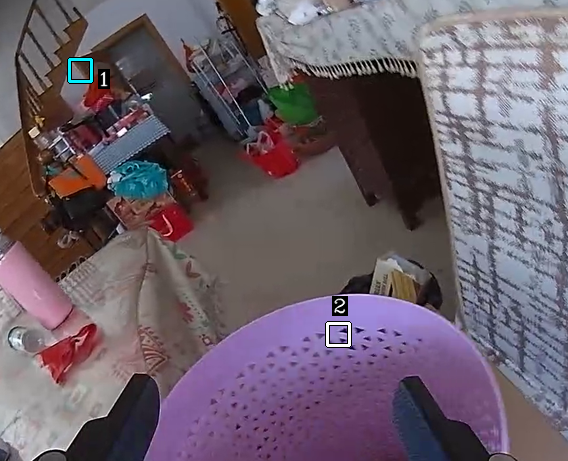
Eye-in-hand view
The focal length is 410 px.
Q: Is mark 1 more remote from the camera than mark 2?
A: Yes.
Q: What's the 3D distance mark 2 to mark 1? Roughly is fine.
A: 4722 millimeters.
